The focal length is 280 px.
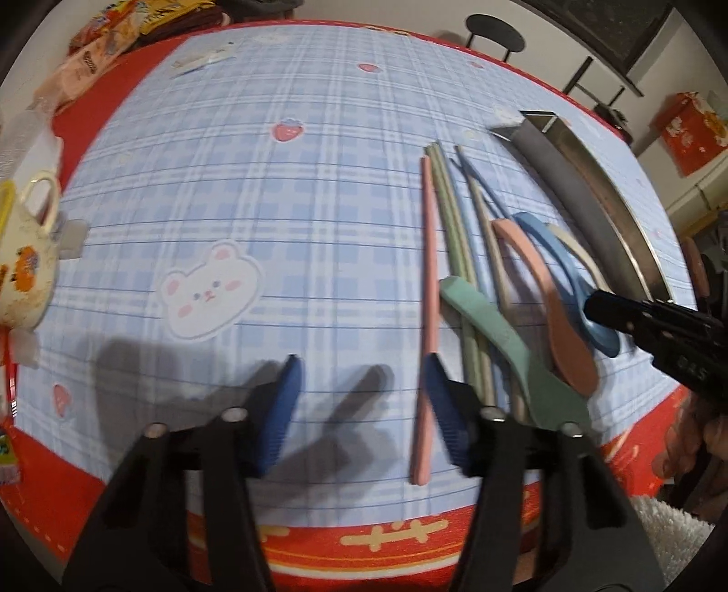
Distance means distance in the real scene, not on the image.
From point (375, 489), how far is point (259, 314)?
0.11 meters

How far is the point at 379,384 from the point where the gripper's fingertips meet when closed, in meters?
0.02

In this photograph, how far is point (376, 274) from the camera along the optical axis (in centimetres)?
16.3

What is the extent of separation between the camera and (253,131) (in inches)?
7.39

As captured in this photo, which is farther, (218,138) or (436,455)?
(218,138)

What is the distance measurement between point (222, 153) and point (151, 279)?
109 mm

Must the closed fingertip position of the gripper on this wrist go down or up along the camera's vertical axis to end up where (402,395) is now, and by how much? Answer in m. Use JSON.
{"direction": "down", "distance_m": 0.020}

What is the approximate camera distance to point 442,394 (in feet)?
0.30

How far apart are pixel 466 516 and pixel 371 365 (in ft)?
0.38

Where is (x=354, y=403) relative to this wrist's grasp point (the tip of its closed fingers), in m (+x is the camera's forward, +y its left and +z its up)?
(0.006, 0.005, -0.023)

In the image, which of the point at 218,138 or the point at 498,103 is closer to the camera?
the point at 218,138

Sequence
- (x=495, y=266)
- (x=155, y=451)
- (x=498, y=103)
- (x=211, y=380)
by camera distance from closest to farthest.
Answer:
(x=155, y=451), (x=211, y=380), (x=495, y=266), (x=498, y=103)

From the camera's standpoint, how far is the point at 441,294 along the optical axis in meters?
0.16

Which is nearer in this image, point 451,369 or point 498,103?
point 451,369

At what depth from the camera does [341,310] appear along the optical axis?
15.2cm

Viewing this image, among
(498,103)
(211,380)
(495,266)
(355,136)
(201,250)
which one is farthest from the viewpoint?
(498,103)

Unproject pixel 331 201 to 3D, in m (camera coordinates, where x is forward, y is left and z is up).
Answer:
(0.175, 0.021, 0.059)

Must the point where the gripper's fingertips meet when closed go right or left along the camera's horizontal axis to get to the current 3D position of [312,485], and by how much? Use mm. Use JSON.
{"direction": "left", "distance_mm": 26}

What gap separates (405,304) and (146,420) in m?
0.17

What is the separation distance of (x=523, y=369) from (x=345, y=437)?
0.11m

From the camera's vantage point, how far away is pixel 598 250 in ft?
0.68

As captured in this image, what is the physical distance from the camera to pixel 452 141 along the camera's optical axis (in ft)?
0.72

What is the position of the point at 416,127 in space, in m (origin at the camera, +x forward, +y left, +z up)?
(0.219, -0.047, 0.149)

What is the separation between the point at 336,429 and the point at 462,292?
103 millimetres

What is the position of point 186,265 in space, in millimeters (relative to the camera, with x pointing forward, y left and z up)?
(145, 107, 16)

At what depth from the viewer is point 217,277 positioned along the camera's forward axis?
146 millimetres

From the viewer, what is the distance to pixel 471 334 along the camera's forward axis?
15.8 centimetres
